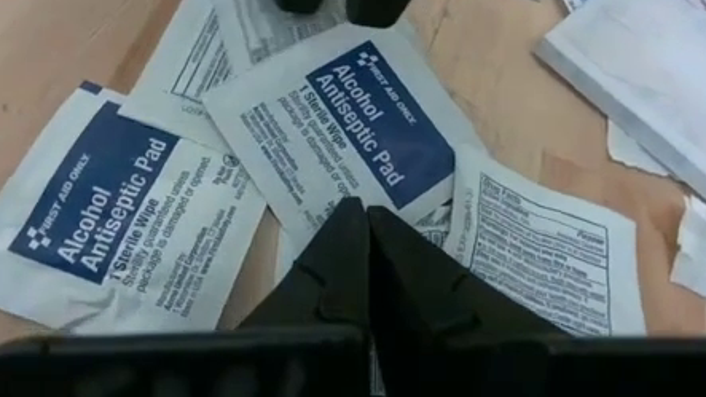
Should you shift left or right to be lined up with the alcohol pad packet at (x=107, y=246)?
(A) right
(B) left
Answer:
B
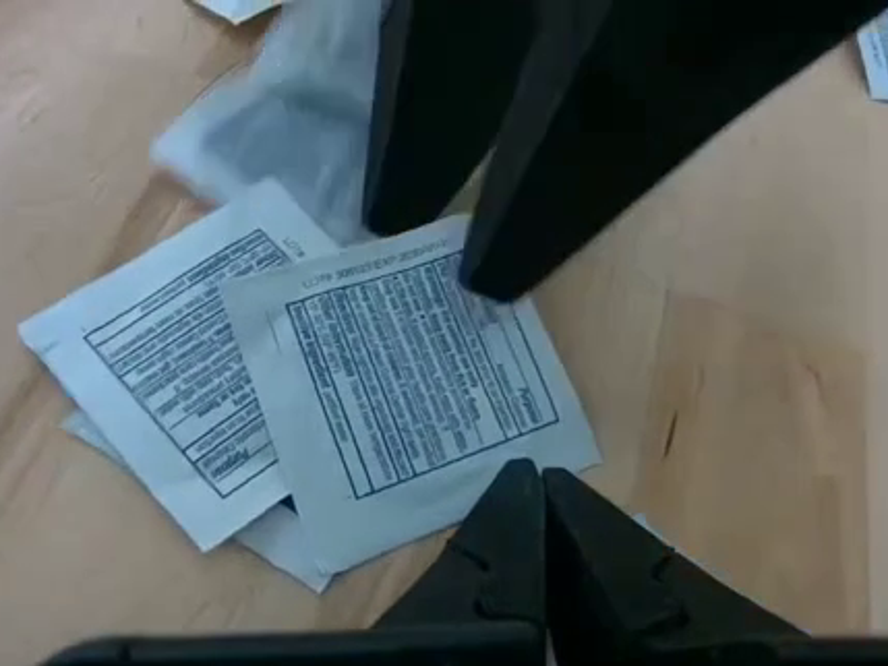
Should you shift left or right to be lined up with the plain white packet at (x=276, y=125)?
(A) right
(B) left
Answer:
B
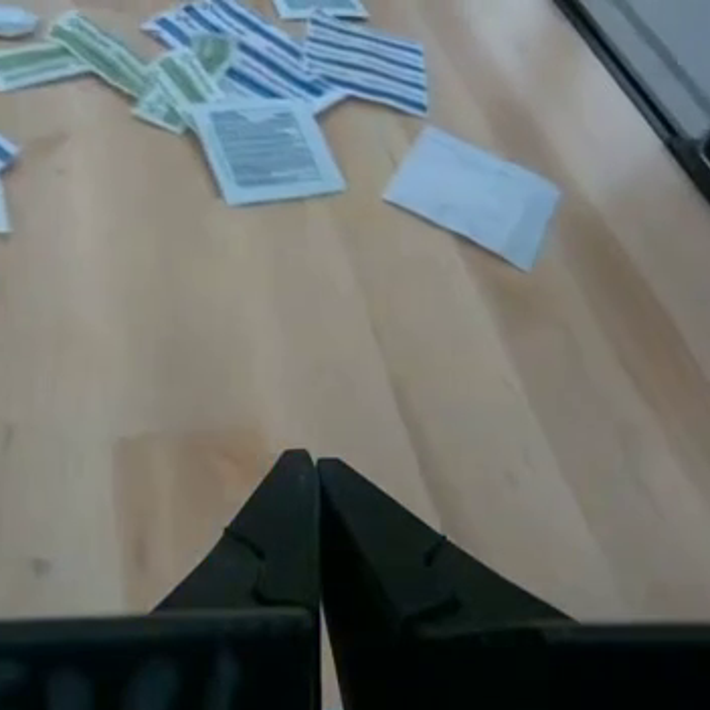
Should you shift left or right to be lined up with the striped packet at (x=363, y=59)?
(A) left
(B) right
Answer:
B
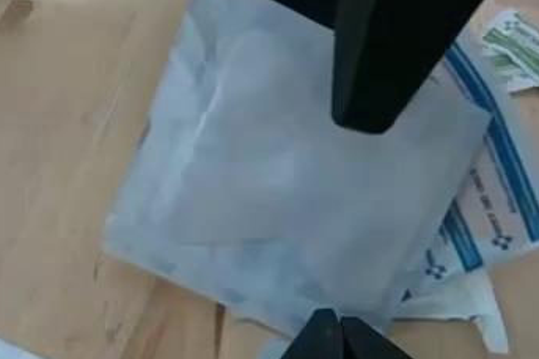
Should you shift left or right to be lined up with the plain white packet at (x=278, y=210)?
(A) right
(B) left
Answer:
B
